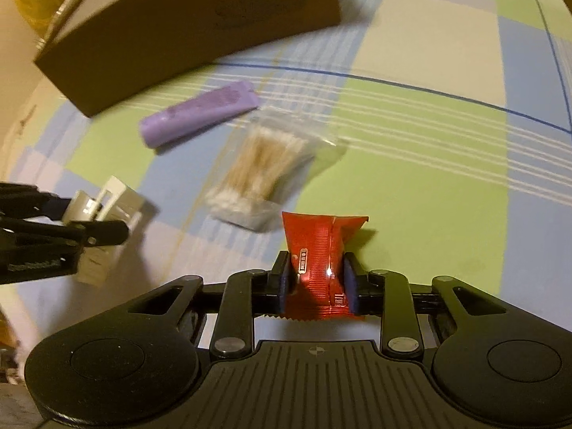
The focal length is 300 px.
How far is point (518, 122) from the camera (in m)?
0.209
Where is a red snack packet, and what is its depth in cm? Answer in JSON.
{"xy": [315, 238], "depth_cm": 13.7}
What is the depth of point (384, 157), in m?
0.213
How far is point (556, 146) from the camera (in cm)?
19.3
